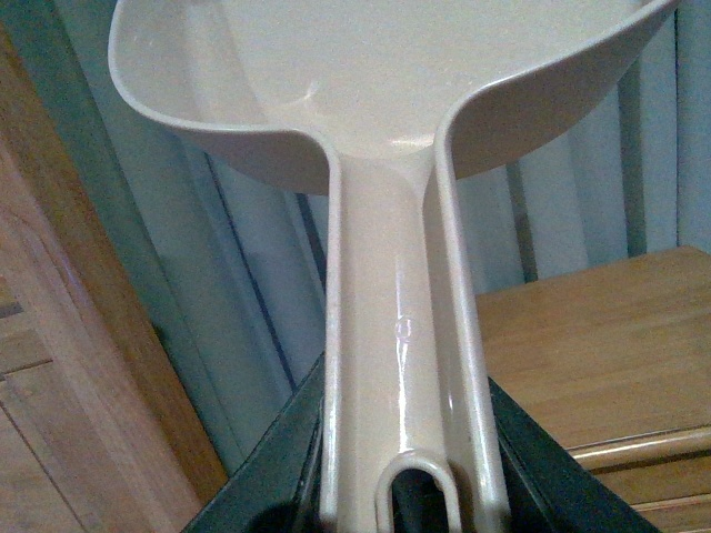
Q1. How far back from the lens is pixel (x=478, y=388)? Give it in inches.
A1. 2.8 in

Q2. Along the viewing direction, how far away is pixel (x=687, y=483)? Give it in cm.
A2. 46.1 cm

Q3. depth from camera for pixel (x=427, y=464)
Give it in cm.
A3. 7.3 cm

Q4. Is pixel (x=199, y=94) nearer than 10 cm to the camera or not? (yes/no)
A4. no

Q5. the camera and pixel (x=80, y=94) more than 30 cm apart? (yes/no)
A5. yes

